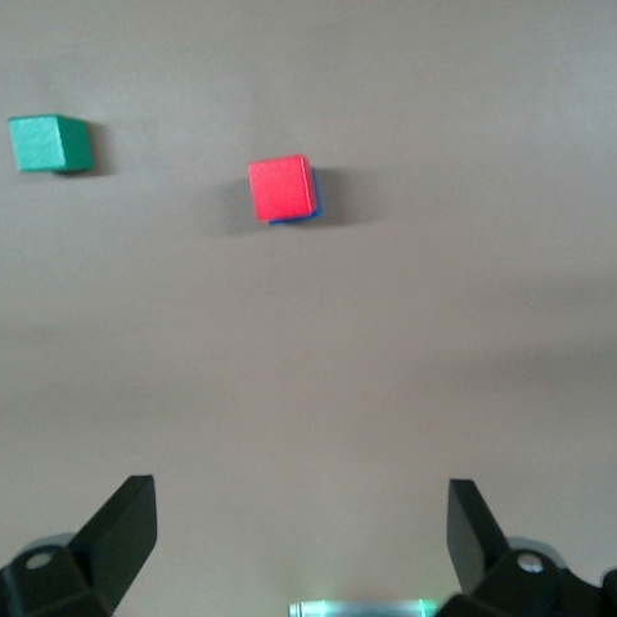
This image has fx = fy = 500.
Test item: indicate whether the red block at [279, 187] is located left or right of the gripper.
Left, that's it.
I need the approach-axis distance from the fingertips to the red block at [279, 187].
The red block at [279, 187] is 291 mm ahead.
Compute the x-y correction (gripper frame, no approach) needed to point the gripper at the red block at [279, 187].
It's 39 mm left and 135 mm up in the gripper's frame.
